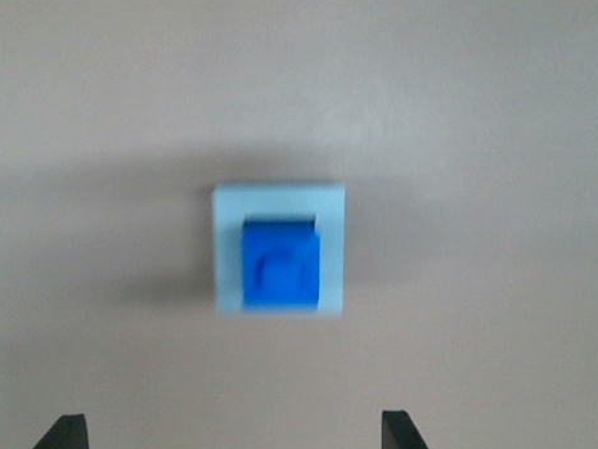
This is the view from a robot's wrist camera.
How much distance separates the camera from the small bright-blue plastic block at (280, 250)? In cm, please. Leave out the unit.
31.8
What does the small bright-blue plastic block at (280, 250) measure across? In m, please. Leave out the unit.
0.050
